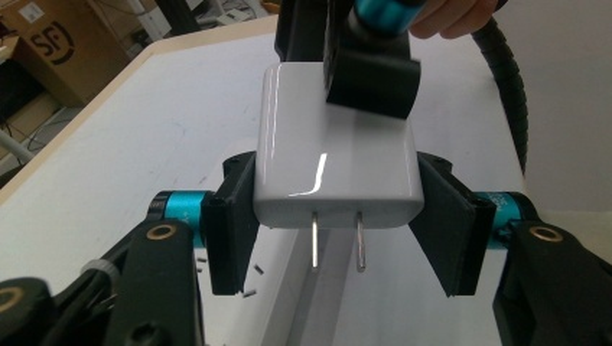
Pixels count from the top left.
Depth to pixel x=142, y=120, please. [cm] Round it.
Its depth is about 39 cm.
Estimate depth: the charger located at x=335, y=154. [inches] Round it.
4 in from the camera.
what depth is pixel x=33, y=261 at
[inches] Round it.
11 in.
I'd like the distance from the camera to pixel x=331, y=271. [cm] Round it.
Close to 19 cm.
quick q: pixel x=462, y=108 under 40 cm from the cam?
Yes
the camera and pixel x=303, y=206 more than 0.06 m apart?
Yes
